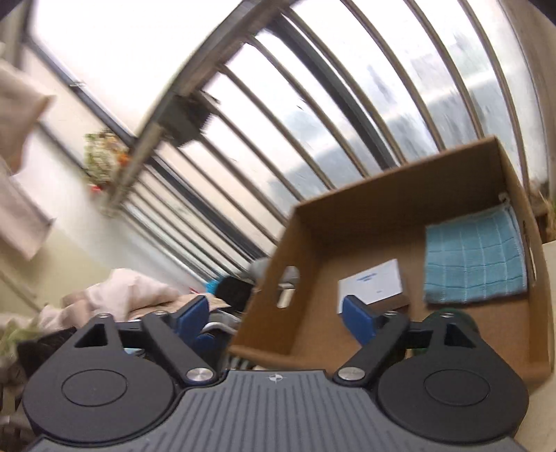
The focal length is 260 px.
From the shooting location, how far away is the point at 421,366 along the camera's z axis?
55mm

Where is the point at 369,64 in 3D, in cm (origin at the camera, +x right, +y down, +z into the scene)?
(21.5, -39.4, 46.6)

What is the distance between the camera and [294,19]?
419 millimetres

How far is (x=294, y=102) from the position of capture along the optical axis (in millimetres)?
613

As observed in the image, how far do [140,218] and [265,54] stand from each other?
3.855 feet

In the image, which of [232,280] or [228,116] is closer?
[228,116]

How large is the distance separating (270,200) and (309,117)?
34.4 cm

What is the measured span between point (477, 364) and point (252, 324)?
0.340 meters

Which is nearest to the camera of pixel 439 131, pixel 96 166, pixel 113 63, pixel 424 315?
pixel 424 315

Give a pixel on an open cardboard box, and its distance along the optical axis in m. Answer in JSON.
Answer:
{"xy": [389, 188], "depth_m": 0.351}

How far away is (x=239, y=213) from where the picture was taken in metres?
1.031

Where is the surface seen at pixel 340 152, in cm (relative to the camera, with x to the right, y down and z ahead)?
(18.1, -23.6, 68.4)

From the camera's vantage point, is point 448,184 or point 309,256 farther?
point 309,256

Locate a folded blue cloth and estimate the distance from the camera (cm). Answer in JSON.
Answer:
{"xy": [474, 258], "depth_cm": 24.7}

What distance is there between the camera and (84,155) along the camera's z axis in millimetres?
1077

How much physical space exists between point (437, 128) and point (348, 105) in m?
0.241

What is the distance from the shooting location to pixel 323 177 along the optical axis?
29.16 inches

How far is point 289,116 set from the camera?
25.64 inches

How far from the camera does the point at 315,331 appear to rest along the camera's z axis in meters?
0.390

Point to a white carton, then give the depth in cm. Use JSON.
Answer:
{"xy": [371, 283], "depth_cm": 33.1}
